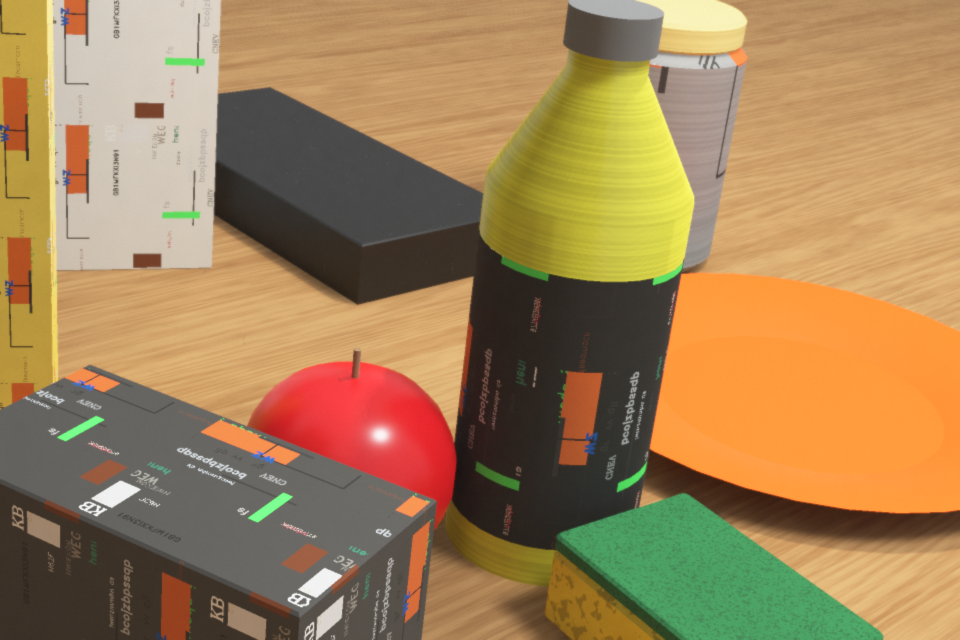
the plate at pixel column 812, row 394 distance from viewpoint	65 centimetres
nearer the camera, the box at pixel column 339, row 199 or the bottle at pixel column 570, row 302	The bottle
point column 627, row 418 observed depth	48 centimetres
point column 142, row 551 camera distance	36 centimetres
depth difference (point column 694, row 226 farther than point column 675, row 557)	29 centimetres
point-to-point distance the box at pixel column 339, row 199–the plate at pixel column 812, row 394	25 centimetres
